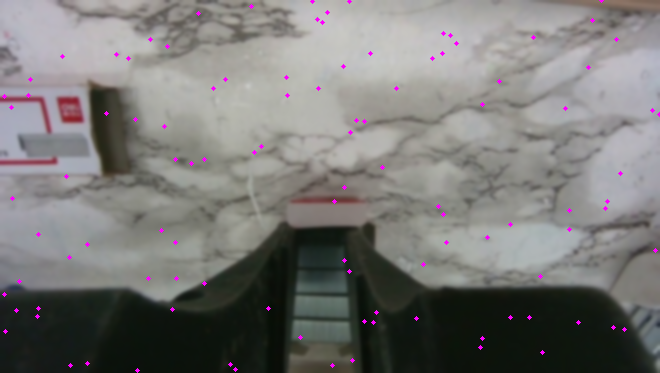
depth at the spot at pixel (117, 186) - 157 millimetres
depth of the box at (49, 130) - 135 millimetres
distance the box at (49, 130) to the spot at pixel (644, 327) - 275 millimetres
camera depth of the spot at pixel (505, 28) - 141 millimetres
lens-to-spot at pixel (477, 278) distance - 168 millimetres
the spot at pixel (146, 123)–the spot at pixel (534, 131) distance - 174 millimetres
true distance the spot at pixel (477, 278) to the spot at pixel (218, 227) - 130 millimetres
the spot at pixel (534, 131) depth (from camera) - 151 millimetres
